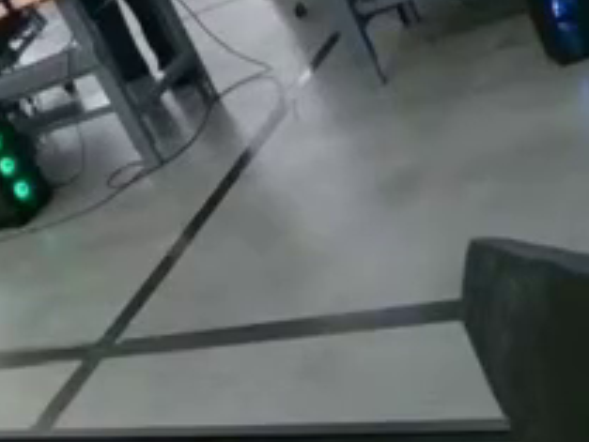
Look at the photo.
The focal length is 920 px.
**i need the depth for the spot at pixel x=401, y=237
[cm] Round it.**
About 232 centimetres

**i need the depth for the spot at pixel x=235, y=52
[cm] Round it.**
About 413 centimetres

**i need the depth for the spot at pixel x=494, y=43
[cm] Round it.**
About 312 centimetres

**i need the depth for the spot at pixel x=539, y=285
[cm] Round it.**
About 10 centimetres

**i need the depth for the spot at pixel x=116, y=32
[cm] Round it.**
About 363 centimetres

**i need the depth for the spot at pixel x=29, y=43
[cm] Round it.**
About 359 centimetres

